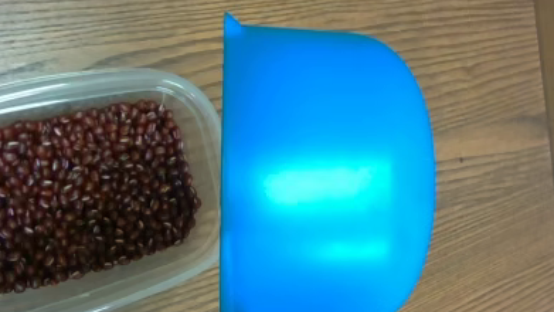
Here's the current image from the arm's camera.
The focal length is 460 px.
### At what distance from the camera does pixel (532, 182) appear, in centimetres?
52.5 cm

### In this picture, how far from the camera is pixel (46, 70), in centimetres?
27.5 cm

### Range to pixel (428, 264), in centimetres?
44.0 cm

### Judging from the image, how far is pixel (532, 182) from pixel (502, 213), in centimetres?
5.9 cm

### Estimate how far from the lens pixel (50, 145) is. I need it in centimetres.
24.4 cm

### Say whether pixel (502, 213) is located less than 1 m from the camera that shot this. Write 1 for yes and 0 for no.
1

